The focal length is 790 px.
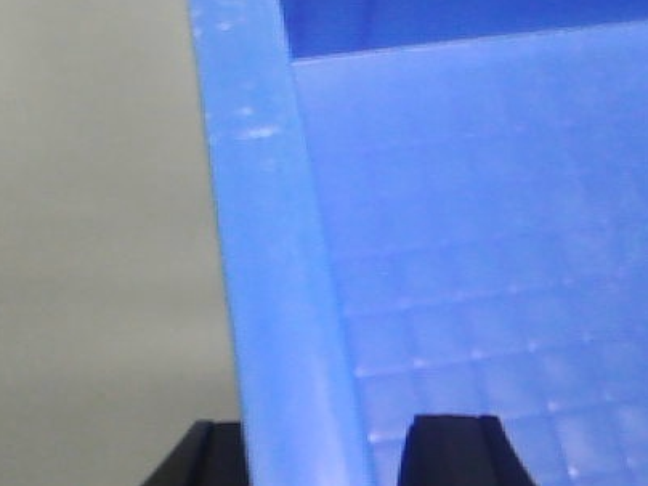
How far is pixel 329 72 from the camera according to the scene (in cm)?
31.6

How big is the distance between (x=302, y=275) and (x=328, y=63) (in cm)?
22.4

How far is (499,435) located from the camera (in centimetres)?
10.6

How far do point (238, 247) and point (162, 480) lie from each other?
3.0cm

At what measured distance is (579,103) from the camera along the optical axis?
30.7cm

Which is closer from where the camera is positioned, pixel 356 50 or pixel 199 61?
pixel 199 61

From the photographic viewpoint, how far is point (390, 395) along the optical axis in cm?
29.2

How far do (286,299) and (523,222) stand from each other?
202 mm

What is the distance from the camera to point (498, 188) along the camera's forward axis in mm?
295

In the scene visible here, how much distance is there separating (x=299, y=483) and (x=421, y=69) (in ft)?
0.784

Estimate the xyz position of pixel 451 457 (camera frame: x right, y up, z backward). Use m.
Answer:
(0.016, -0.027, -0.099)

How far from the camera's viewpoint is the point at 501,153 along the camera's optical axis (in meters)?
0.301

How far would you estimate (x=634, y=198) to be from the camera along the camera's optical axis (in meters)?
0.296

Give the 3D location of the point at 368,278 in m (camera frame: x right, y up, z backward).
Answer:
(0.017, -0.014, -0.303)

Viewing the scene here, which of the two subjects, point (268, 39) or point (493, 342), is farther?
point (493, 342)

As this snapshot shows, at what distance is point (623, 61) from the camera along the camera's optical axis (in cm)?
31.7

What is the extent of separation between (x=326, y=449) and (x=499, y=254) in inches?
7.73

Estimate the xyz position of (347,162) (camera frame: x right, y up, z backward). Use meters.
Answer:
(0.009, 0.032, -0.314)

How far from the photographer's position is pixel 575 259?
0.939 ft

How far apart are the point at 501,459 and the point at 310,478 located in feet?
0.079

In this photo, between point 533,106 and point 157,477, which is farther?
point 533,106
